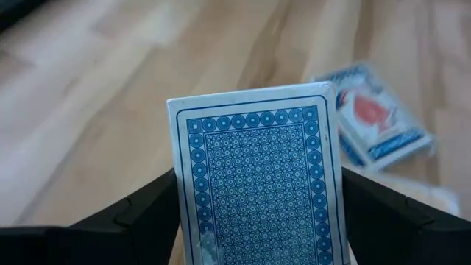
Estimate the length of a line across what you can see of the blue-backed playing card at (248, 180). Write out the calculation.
Physical span ≈ 6.2 cm
Edge pixels: (178, 187), (341, 172)
Span in the image = √((341 - 178)² + (187 - 172)²) = 164 px
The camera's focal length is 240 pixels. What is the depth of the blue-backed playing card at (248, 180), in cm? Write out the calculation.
Depth = focal length × physical span / span in the image = 240 × 6.2 / 164 = 9.1 cm
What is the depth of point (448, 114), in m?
0.23
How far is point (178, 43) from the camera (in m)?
0.24
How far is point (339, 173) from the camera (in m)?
0.09
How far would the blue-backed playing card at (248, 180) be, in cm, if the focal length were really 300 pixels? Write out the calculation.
Depth = focal length × physical span / span in the image = 300 × 6.2 / 164 = 11.3 cm
